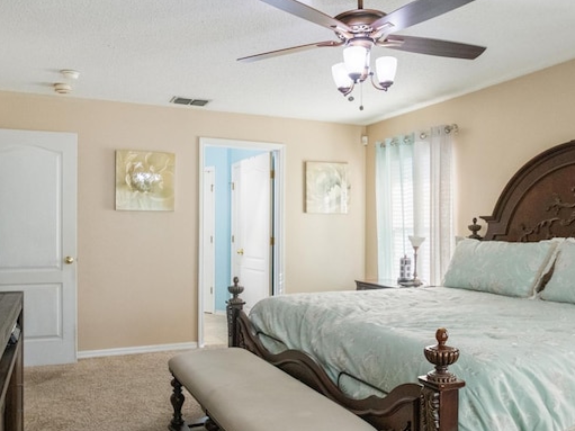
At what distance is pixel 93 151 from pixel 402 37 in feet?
10.7

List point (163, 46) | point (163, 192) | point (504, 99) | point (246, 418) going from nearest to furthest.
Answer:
point (246, 418) < point (163, 46) < point (504, 99) < point (163, 192)

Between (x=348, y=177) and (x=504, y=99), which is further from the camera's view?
(x=348, y=177)

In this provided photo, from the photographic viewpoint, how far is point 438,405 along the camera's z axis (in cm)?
170

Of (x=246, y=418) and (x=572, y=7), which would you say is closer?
(x=246, y=418)

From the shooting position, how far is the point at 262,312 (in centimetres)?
329

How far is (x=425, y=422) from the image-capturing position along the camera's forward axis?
1762 millimetres

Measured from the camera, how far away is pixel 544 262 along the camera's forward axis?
333 centimetres

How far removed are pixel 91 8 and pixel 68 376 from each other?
2844mm

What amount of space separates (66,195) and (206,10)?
95.6 inches

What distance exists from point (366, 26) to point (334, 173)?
342 centimetres

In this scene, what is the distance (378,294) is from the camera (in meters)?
3.46

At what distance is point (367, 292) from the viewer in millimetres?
3583

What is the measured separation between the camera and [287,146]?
5634 mm

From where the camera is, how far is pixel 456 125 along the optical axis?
466 cm

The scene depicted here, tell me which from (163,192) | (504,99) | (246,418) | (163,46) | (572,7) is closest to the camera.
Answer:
(246,418)

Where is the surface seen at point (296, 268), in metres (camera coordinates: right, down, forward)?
(0.10, 0.57, 5.66)

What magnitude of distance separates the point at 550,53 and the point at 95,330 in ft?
14.2

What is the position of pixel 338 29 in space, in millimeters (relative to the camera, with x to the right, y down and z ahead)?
(234, -858, 2415)

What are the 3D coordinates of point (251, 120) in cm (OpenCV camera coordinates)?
(-38, -99, 545)

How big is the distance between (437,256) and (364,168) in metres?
1.63

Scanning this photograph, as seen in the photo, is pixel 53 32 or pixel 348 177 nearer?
pixel 53 32

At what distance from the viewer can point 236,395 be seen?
2259 millimetres
